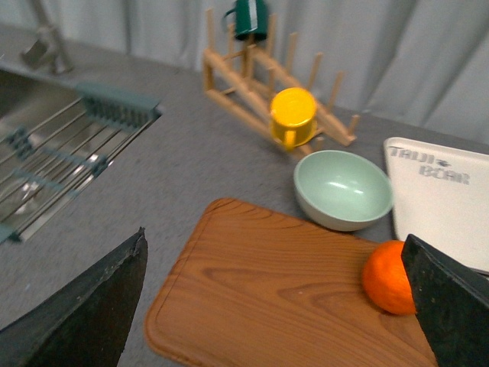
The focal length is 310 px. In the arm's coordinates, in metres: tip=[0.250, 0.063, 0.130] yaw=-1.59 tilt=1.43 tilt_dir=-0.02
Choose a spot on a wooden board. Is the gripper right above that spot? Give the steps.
Wooden board: pixel (262, 288)
Spot straight below the gripper: below the picture
Error right in the picture ≈ 0.028 m
Error up in the picture ≈ 0.138 m
Picture right, in the arm's axes = (cos(yaw), sin(yaw)) = (cos(-1.59), sin(-1.59)) = (-0.019, -1.000)
Picture up, in the arm's axes = (-sin(yaw), cos(yaw)) = (1.000, -0.019)
Move = error right × picture right + error up × picture up = 0.028 × (-0.019, -1.000) + 0.138 × (1.000, -0.019) = (0.137, -0.031) m
New position = tip + move = (0.250, 0.063) + (0.137, -0.031) = (0.387, 0.032) m
Distance to move = √(0.137² + (-0.031)²) = 0.140 m
Lined up (within 0.02 m)? 0.140 ≥ 0.02, so no
